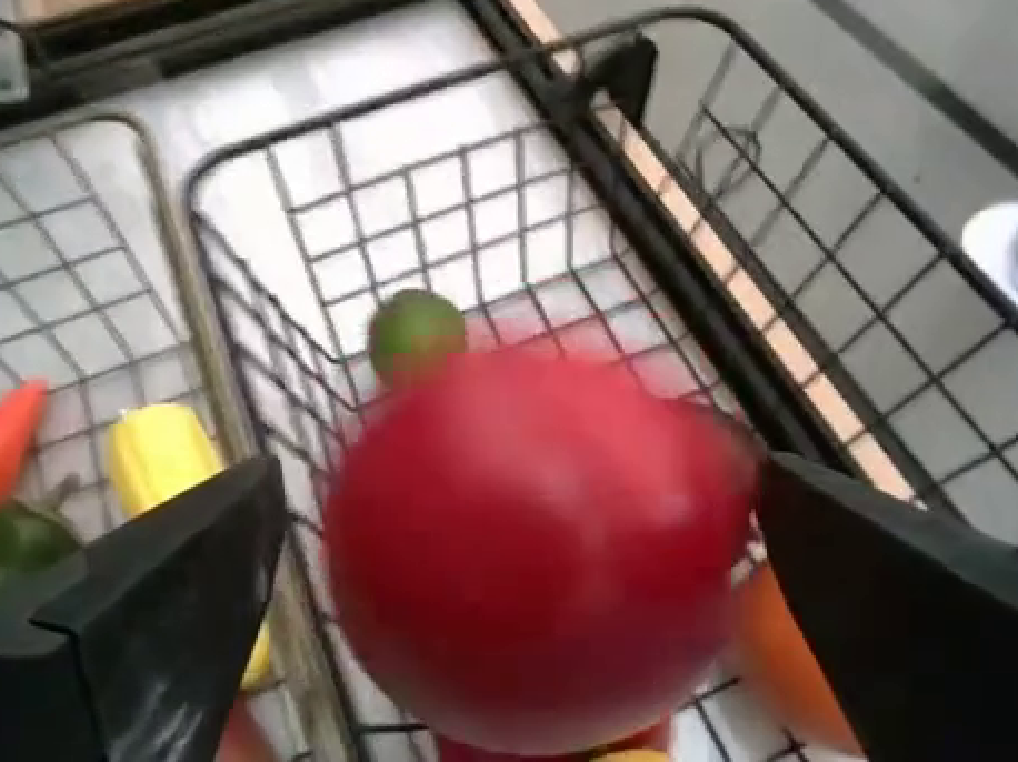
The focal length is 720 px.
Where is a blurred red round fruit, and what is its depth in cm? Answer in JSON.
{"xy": [539, 552], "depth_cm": 8.4}
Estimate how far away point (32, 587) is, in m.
0.07
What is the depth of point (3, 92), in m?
0.44
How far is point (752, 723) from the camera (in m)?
0.28
